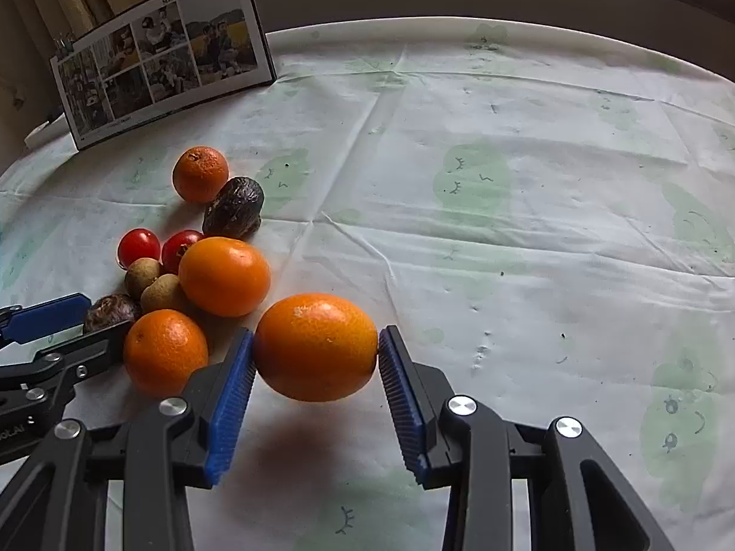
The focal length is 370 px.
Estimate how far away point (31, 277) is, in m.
0.25
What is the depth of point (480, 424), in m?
0.07
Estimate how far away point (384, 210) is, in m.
0.19
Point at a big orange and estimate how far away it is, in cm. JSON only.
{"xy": [315, 343], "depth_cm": 10.5}
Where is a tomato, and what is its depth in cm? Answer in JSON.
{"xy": [140, 243], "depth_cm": 19.8}
